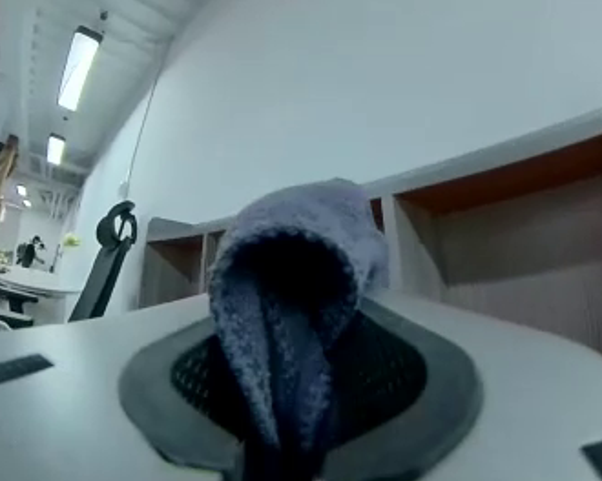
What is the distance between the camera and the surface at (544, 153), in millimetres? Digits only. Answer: 144
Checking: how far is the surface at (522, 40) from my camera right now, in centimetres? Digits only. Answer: 22.9
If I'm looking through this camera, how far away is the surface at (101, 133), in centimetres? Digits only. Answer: 282.8
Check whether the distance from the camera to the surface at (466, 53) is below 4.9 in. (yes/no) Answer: No.
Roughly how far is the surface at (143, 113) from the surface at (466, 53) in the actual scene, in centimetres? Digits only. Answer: 188.6
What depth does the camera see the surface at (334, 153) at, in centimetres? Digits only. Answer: 43.9
